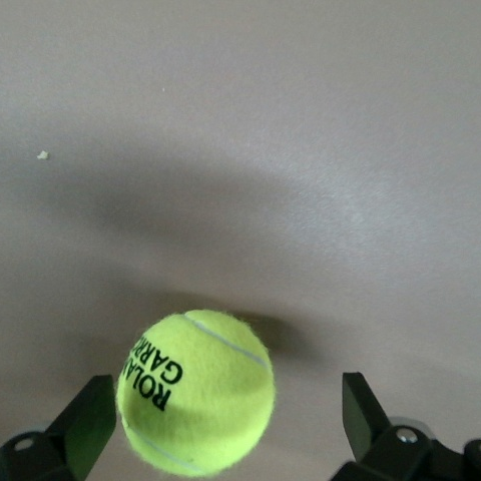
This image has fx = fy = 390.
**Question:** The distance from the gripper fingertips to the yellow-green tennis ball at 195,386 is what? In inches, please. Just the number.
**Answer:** 1.0

